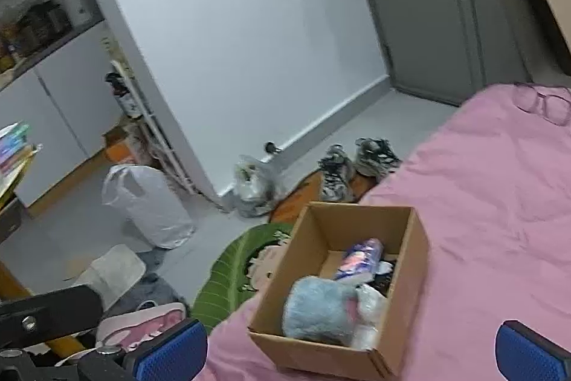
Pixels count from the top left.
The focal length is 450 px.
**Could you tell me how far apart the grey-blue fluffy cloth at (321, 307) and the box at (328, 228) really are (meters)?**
approx. 0.179 m

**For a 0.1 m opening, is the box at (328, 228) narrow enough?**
no

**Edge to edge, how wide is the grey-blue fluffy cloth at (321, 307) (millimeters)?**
approx. 77 mm

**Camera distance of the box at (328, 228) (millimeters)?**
approx. 630 mm

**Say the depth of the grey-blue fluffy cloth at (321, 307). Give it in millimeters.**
approx. 469 mm

